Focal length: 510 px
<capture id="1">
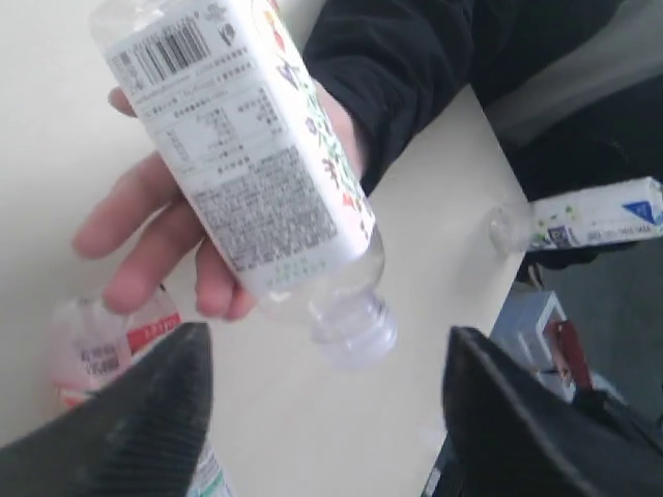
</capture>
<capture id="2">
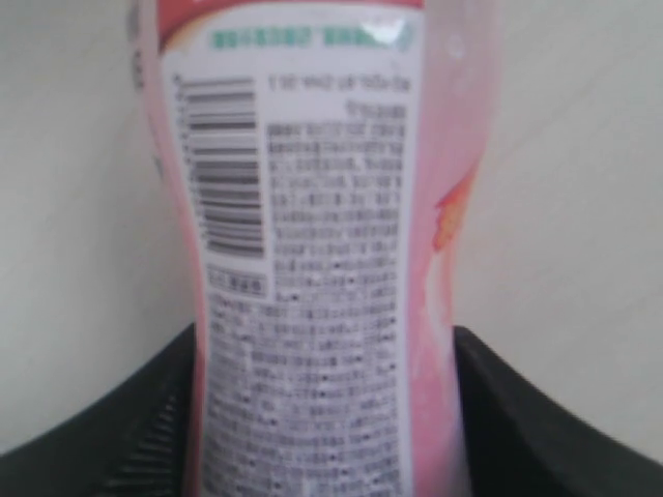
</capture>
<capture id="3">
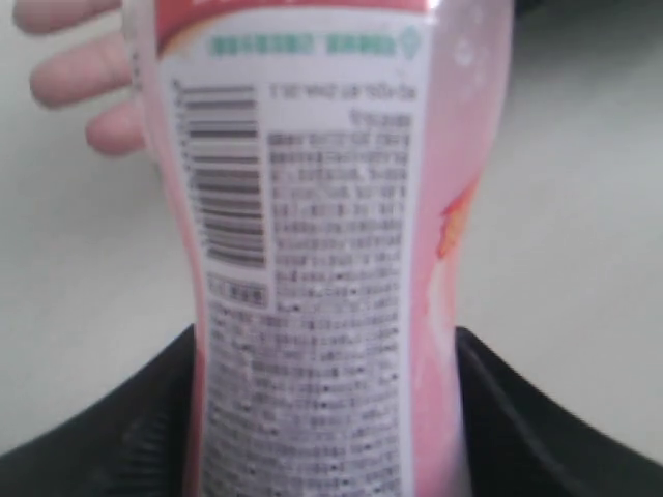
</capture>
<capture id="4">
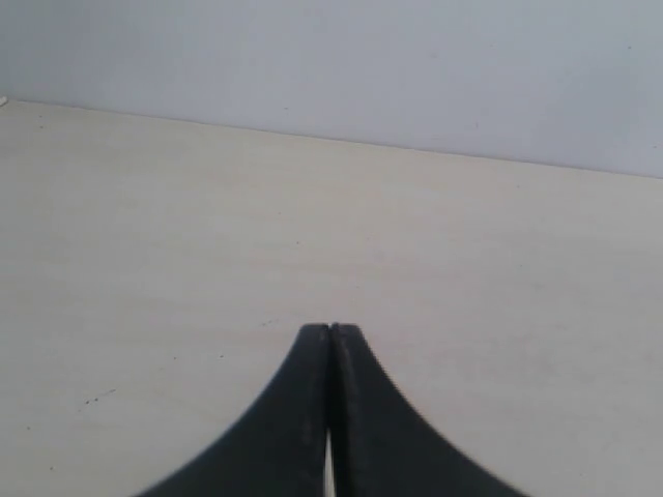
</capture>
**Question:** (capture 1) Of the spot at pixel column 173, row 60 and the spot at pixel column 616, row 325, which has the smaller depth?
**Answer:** When the spot at pixel column 173, row 60 and the spot at pixel column 616, row 325 are compared by distance to the camera, the closer is the spot at pixel column 173, row 60.

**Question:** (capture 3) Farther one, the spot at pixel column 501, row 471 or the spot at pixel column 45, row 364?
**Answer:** Between the spot at pixel column 501, row 471 and the spot at pixel column 45, row 364, the object deeper in the scene is the spot at pixel column 45, row 364.

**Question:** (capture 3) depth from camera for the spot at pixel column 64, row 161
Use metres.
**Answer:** The depth of the spot at pixel column 64, row 161 is 0.259 meters.

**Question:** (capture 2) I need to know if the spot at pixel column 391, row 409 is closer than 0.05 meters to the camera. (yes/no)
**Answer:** no

